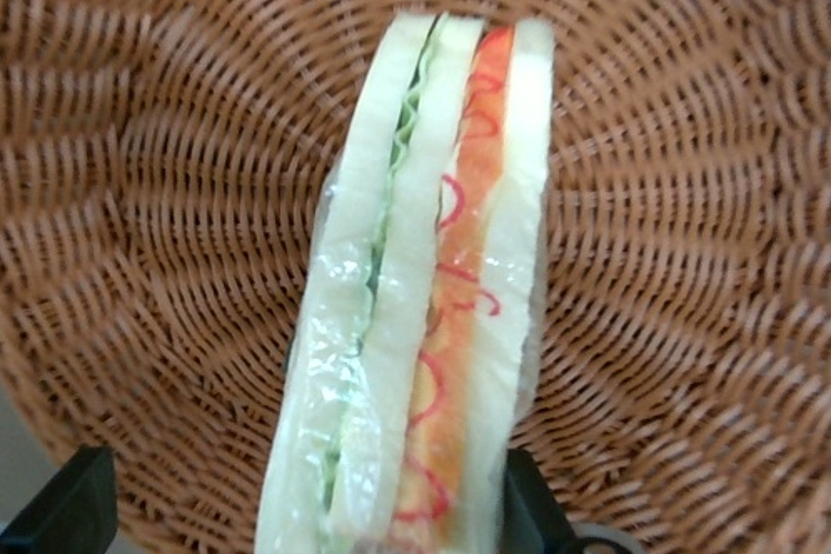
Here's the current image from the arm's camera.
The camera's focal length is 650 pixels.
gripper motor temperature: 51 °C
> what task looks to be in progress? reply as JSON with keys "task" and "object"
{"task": "picking up or placing an item at a basket", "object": "wrapped sandwich"}
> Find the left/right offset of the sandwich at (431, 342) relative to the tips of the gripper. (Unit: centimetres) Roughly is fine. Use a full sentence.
The lateral shift required before the jaws line up with the sandwich at (431, 342) is 3 cm to the right.
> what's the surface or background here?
The background is brown woven wicker that fills most of the view.
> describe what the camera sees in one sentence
A clear-wrapped sandwich with green and orange-red fillings lies over a brown wicker basket, with dark gripper parts at the bottom edge.
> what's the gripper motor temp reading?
51 °C
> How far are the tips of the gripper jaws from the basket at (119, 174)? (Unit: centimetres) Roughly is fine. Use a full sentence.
The separation between the fingertips and the basket at (119, 174) measures 12 cm.
